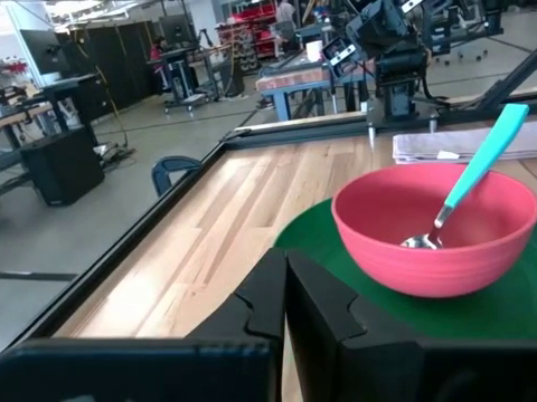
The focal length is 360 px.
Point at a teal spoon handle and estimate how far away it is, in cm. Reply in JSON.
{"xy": [508, 123], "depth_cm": 28.9}
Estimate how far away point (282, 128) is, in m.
0.799
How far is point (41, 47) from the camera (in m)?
3.620
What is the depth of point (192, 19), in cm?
525.6
